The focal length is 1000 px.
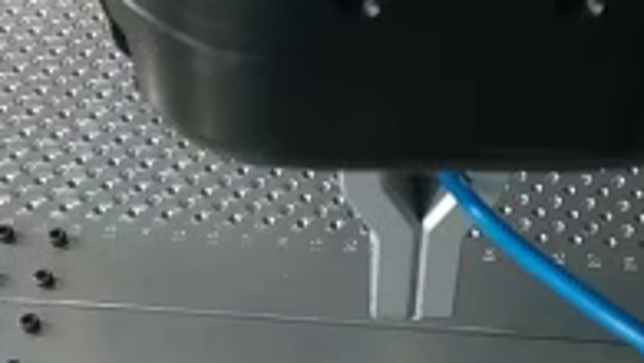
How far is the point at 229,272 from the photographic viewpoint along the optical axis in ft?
1.841

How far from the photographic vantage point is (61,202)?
0.596 meters

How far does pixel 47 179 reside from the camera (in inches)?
23.99

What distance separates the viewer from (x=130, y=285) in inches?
21.79

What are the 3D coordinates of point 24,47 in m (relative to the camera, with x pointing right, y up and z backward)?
(-0.202, 0.091, -0.695)

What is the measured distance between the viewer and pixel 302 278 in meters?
0.558

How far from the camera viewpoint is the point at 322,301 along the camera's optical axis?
1.794 ft

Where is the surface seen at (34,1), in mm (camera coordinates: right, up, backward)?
(-205, 128, -731)

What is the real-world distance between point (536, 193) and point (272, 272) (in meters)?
0.170

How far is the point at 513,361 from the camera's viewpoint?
52.0cm

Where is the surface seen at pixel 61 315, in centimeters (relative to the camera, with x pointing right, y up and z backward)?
(-14.0, -7.2, -54.0)

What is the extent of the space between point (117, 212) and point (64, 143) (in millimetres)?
71

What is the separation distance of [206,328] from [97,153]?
0.507ft

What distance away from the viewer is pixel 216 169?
0.617m

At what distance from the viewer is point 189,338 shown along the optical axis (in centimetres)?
53.0

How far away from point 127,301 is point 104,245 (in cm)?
4.4

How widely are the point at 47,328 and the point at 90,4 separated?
0.928 ft

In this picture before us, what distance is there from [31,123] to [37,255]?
0.111 m
